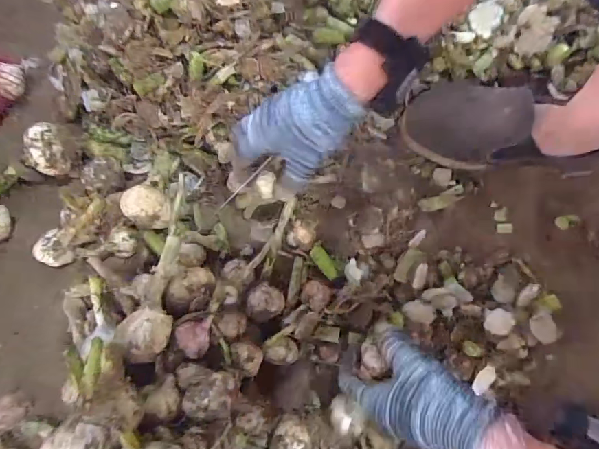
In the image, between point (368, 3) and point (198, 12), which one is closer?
point (198, 12)

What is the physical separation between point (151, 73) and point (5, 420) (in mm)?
392

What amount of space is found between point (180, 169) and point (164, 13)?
18.2cm

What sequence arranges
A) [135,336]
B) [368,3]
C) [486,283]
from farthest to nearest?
[368,3]
[486,283]
[135,336]

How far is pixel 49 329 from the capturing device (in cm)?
46.1

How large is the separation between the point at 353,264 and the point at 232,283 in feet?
0.453

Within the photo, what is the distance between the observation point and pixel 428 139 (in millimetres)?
451

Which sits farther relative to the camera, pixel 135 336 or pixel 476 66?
pixel 476 66

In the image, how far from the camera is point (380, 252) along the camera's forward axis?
453 mm

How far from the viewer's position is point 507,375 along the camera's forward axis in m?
0.430

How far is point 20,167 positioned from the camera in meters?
0.462

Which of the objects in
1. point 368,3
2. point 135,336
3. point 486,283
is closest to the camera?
point 135,336

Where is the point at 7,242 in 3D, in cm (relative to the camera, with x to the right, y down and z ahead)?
(-34.7, 2.1, 47.2)

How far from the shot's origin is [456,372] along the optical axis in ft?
1.376

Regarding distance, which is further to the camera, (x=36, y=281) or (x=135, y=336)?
(x=36, y=281)

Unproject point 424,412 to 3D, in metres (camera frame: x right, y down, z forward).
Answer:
(0.096, 0.145, 0.307)

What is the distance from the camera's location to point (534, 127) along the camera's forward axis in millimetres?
427

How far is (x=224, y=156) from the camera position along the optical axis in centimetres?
46.7

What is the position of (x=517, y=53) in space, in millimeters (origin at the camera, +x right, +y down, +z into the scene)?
(277, -217, 506)

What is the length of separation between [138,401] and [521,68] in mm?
584

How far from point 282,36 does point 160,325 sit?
0.333m

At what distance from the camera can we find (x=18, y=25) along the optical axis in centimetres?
57.2

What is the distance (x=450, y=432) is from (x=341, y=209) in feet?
0.837
